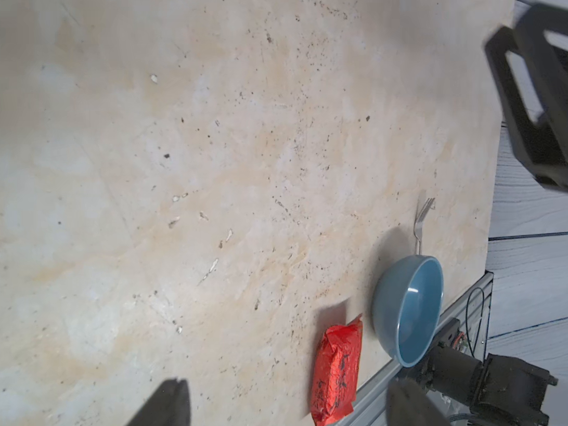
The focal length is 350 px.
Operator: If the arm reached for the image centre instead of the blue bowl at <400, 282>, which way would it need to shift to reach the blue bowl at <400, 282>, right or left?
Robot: right
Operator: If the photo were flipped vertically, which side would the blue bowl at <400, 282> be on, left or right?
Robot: right
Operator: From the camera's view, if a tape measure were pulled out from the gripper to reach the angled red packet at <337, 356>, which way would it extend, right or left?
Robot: right
